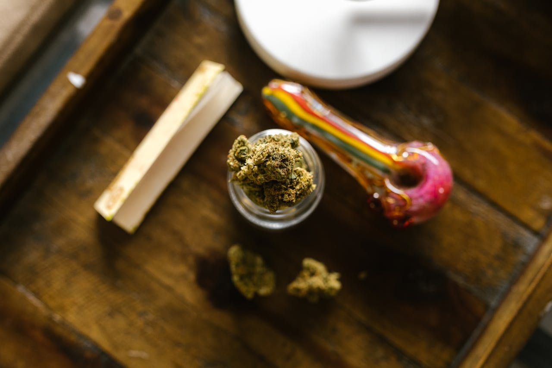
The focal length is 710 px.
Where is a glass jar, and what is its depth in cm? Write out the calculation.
Location: (285, 212)
Edges: (249, 220), (319, 157)
Size in pixels = sqrt((319 - 249)^2 + (220 - 157)^2) = 94 px
Physical size: about 4.5 cm
Distance = focal length * physical size / size in pixels = 710 * 4.5 / 94 = 34.0 cm
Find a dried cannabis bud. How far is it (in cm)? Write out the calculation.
Location: (270, 171)
Edges: (232, 145), (308, 194)
Size in pixels = sqrt((308 - 232)^2 + (194 - 145)^2) = 90 px
Physical size: about 3.8 cm
Distance = focal length * physical size / size in pixels = 710 * 3.8 / 90 = 30.0 cm
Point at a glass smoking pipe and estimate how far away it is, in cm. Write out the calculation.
Location: (366, 155)
Edges: (264, 87), (441, 205)
Size in pixels = sqrt((441 - 264)^2 + (205 - 87)^2) = 213 px
Physical size: about 10.8 cm
Distance = focal length * physical size / size in pixels = 710 * 10.8 / 213 = 36.0 cm
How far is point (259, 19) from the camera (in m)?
0.35
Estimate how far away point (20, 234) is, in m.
0.38
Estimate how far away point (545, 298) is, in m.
0.36
